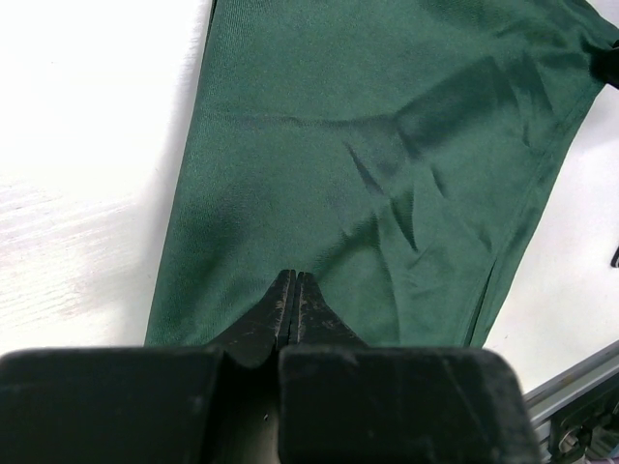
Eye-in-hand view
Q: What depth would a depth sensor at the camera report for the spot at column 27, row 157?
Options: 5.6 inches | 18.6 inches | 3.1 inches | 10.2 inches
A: 5.6 inches
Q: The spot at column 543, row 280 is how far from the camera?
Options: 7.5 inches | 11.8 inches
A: 11.8 inches
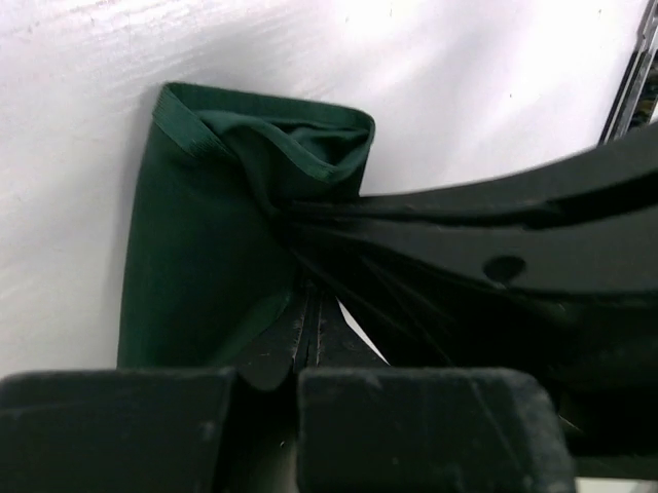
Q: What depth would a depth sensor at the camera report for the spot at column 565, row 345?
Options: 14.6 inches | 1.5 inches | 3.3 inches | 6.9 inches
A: 3.3 inches
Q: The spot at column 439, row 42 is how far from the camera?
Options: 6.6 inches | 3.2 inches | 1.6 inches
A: 6.6 inches
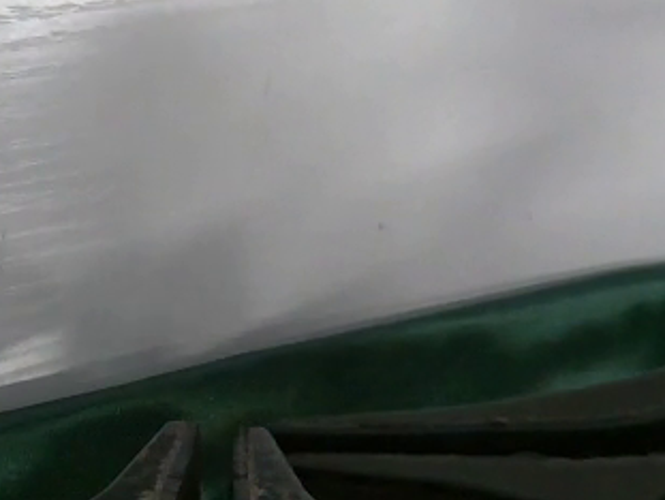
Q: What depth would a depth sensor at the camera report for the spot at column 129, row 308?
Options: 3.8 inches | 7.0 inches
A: 7.0 inches
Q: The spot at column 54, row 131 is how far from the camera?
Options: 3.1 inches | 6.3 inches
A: 6.3 inches
